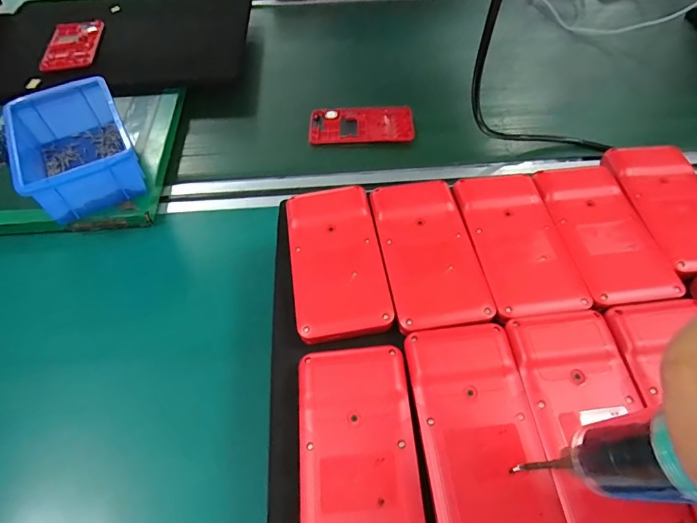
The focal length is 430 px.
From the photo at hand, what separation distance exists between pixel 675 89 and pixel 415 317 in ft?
1.95

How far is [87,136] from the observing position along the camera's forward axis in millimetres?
469

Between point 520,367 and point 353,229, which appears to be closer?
point 520,367

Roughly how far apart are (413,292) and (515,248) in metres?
0.08

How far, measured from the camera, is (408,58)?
792 millimetres

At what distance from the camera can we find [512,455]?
0.22 m

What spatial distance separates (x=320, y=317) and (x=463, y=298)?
0.09 m

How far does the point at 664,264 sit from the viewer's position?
286mm

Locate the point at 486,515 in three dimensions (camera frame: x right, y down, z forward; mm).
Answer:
(68, 125, 211)

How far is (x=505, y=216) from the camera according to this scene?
310 mm

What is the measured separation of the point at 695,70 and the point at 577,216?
19.98 inches

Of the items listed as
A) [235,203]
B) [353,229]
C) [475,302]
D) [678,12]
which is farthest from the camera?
[678,12]

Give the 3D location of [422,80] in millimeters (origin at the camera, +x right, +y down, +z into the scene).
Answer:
(139, -340, 805)

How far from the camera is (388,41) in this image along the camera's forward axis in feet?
2.58

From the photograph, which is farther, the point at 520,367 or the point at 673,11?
the point at 673,11

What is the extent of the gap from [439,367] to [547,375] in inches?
2.44

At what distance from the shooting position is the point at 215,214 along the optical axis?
0.44 meters

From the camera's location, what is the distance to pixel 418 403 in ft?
0.78

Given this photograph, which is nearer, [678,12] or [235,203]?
[235,203]

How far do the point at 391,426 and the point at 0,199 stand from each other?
450mm

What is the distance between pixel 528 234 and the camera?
302 millimetres

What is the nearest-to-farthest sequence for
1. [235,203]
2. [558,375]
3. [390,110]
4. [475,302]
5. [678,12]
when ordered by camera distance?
1. [558,375]
2. [475,302]
3. [235,203]
4. [390,110]
5. [678,12]

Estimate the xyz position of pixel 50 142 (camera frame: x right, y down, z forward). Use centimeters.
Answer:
(-32.3, -12.9, 46.4)
